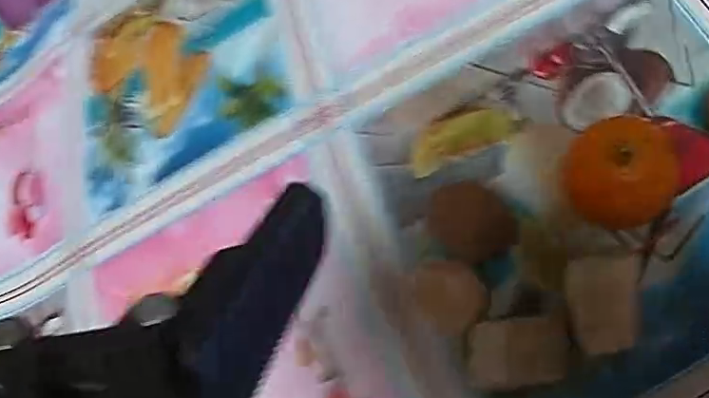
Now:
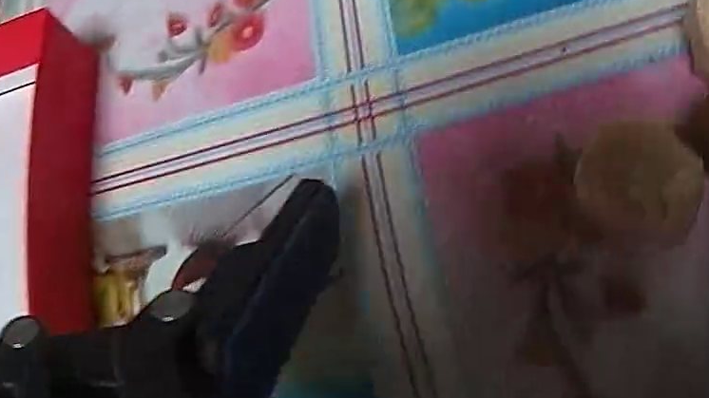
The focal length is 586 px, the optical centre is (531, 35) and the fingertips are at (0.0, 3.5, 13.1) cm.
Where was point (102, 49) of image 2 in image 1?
out of view
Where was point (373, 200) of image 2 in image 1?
out of view
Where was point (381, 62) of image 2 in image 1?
out of view
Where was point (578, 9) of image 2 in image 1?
[659, 389]
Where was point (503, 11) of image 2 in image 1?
out of view
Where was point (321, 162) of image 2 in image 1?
out of view
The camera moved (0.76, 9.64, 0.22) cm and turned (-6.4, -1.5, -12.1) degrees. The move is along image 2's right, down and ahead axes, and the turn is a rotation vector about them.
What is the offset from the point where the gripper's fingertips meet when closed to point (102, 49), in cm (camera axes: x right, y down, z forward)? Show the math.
In image 1: out of view, so can't triangulate
Estimated depth ≈ 15.7 cm
Right of the camera ≈ -14.3 cm
Down from the camera ≈ 0.5 cm
Offset = (right, down, depth) − fingertips = (-14.3, 0.5, 15.7) − (0.0, 3.5, 13.1) = (-14.3, -3.0, 2.6) cm
Between the fingers? no
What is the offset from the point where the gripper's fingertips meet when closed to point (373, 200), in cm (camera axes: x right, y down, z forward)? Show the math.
In image 1: out of view, so can't triangulate
Estimated depth ≈ 12.7 cm
Right of the camera ≈ -3.6 cm
Down from the camera ≈ 3.8 cm
Offset = (right, down, depth) − fingertips = (-3.6, 3.8, 12.7) − (0.0, 3.5, 13.1) = (-3.6, 0.3, -0.4) cm
Between the fingers? maybe
